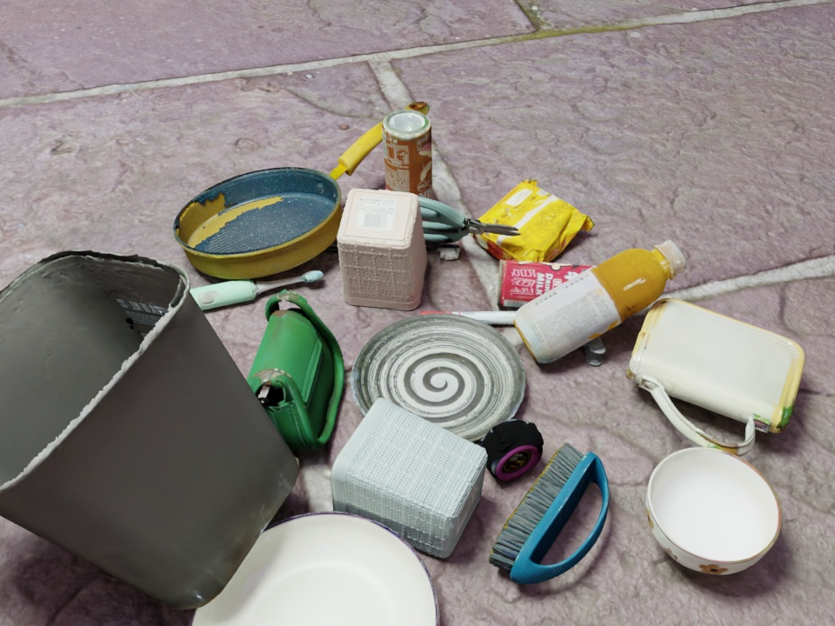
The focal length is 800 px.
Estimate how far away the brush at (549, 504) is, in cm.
69.9
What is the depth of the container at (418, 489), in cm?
70.1
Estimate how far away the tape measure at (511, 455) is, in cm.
74.6
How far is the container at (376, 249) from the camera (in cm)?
88.8
